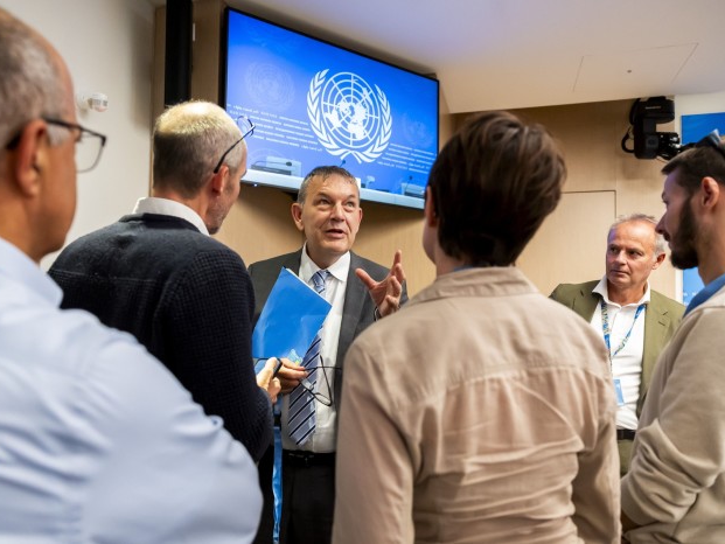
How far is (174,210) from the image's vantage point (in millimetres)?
1355

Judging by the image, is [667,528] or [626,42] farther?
[626,42]

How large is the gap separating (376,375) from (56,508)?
484 millimetres

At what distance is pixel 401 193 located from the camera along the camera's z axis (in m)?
3.89

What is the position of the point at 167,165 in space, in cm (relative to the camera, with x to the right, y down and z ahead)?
(-44, -24, 139)

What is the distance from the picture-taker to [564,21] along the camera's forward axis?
11.2ft

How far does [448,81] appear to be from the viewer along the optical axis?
14.2 ft

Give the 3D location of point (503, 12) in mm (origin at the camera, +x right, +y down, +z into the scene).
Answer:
(774, -1422, 3312)

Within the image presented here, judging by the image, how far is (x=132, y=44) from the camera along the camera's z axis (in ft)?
10.0

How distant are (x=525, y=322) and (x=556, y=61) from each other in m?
3.47

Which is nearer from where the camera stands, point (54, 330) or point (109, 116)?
point (54, 330)

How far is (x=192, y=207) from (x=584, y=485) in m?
1.01

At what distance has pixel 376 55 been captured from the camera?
3.92m

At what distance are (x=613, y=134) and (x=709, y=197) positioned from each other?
4.03 metres

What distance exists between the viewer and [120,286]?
4.03 feet

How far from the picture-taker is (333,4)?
10.7ft

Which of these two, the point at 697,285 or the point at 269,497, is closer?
the point at 269,497

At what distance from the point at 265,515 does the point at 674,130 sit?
4369 mm

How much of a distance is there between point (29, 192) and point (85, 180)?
2147 mm

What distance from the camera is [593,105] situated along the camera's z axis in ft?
17.1

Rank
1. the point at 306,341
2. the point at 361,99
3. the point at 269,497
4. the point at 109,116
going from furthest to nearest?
the point at 361,99, the point at 109,116, the point at 269,497, the point at 306,341

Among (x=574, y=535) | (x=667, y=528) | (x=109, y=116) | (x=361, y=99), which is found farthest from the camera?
(x=361, y=99)

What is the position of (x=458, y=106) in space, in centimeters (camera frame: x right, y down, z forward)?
(77, -133, 489)
